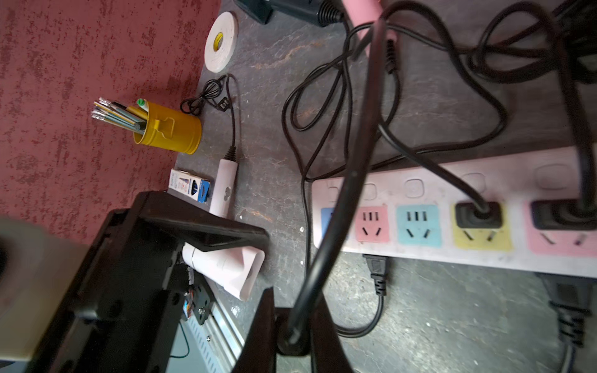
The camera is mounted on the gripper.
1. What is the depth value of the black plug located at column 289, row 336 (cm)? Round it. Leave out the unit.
7
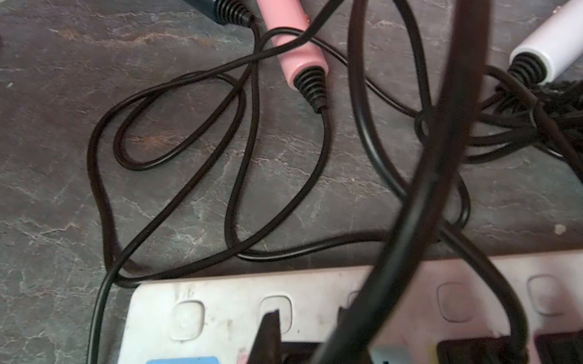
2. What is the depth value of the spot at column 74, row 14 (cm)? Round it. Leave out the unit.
33
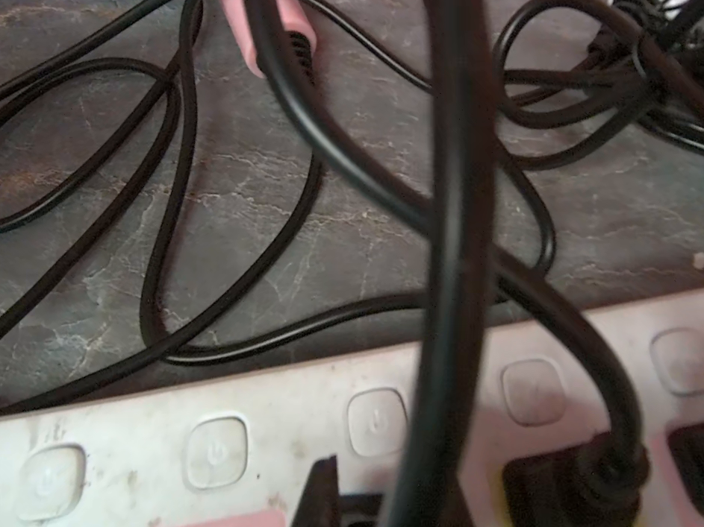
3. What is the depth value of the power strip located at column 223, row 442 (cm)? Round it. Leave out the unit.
14
